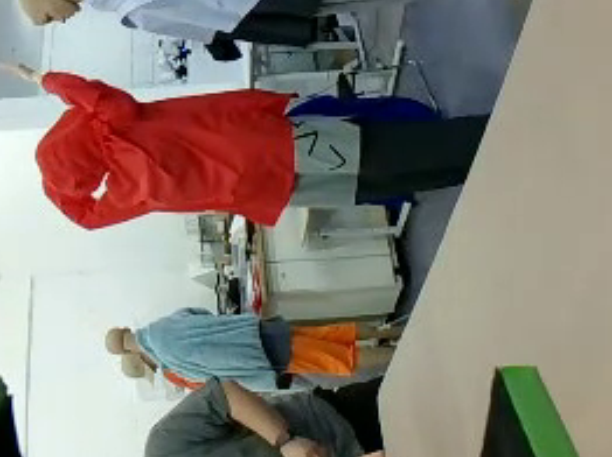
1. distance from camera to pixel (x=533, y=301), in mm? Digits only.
684
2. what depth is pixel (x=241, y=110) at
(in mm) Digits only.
2652
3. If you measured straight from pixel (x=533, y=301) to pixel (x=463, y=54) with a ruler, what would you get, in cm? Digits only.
284.4
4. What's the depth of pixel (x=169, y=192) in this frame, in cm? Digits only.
267.8
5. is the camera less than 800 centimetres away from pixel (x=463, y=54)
yes
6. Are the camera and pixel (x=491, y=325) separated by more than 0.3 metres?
yes
